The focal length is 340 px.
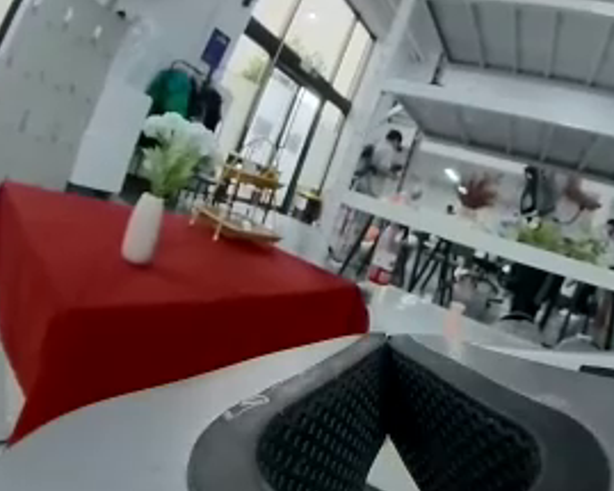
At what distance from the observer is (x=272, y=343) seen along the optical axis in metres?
0.780

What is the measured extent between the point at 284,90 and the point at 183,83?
7.570 ft

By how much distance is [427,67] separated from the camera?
21.725ft

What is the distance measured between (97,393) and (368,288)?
1.002 metres

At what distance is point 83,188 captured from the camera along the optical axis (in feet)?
9.959

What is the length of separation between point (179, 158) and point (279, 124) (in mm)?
5289

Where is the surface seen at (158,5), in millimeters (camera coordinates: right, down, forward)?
(-1721, -2454, 3101)

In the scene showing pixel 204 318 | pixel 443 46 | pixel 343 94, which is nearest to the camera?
pixel 204 318

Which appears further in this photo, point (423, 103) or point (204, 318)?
point (423, 103)

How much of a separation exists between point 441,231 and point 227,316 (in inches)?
27.36

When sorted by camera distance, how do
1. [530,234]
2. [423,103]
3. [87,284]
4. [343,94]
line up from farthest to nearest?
[343,94]
[423,103]
[530,234]
[87,284]

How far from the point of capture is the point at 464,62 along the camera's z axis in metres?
1.461

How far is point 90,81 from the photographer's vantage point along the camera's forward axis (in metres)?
2.662

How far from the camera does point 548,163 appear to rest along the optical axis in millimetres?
1264

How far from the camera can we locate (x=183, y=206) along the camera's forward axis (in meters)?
4.058

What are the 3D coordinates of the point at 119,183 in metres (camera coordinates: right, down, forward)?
(-1.816, -0.526, 3.210)

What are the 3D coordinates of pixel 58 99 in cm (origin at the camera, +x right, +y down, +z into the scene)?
(-216.9, -110.8, 254.5)

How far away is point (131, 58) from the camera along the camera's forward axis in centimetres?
315.4

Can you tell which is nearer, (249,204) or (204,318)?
(204,318)

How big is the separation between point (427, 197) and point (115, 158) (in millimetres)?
5006

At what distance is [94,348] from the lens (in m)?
0.451

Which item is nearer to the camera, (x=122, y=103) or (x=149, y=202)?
(x=149, y=202)

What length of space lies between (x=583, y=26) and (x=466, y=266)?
3.784m
